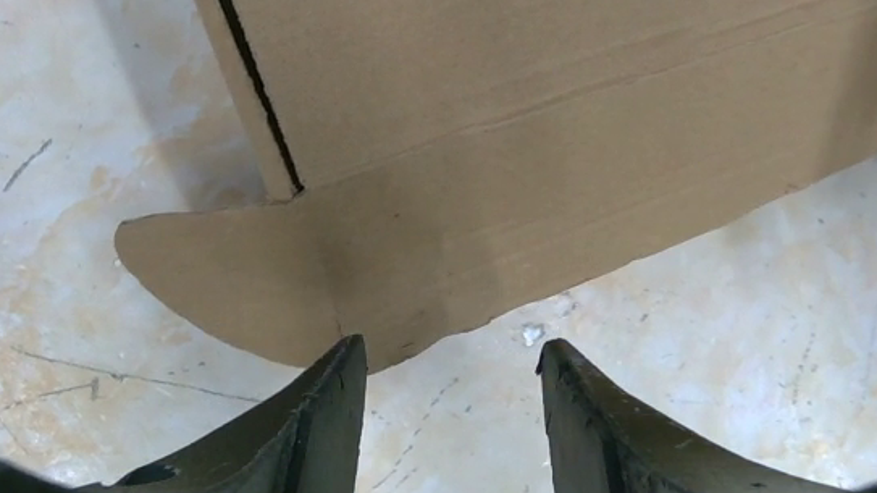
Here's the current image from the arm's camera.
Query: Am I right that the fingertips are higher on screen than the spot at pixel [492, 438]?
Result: yes
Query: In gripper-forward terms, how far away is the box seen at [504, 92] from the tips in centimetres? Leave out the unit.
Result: 5.5
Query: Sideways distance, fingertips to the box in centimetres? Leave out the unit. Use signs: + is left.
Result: -1.0
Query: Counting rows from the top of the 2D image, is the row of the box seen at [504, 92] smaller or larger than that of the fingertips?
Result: smaller
